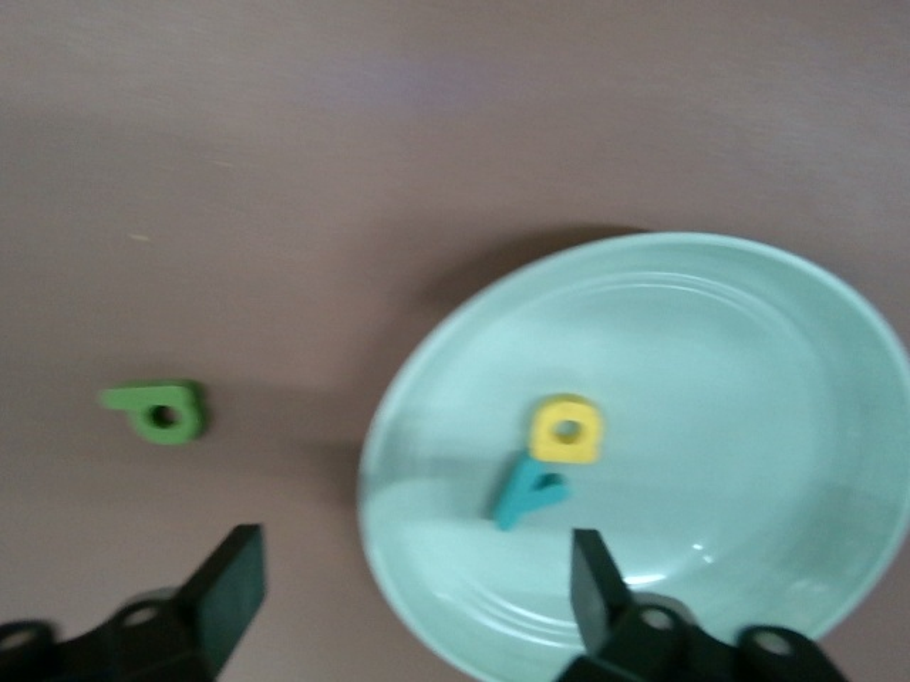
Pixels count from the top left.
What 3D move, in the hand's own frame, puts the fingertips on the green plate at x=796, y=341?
right by 13.1 cm / up by 5.6 cm / forward by 3.5 cm

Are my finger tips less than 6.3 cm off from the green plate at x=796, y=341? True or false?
false

